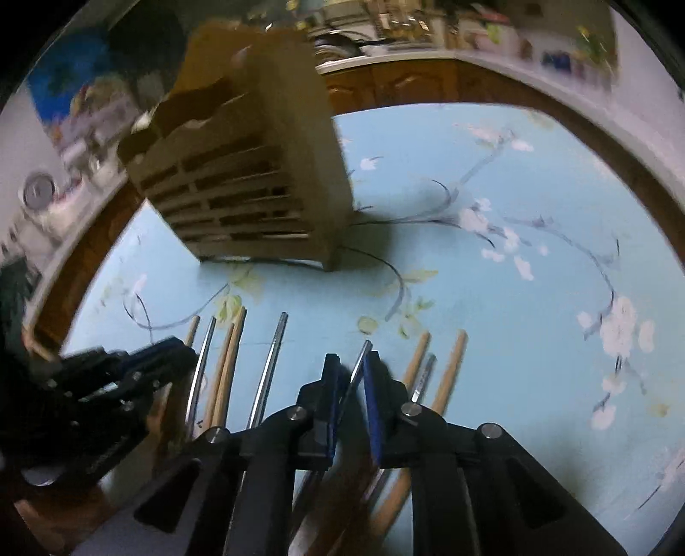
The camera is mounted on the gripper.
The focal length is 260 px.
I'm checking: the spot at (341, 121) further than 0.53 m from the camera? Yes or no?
no
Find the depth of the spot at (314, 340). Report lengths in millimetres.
The depth is 144 mm.
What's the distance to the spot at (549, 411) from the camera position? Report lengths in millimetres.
I'd say 87 mm.
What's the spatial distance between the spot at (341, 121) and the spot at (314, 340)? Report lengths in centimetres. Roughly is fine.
Straight line: 34 cm.
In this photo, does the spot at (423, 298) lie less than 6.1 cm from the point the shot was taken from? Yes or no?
no
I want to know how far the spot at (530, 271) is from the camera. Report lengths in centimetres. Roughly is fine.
That's 13 cm.
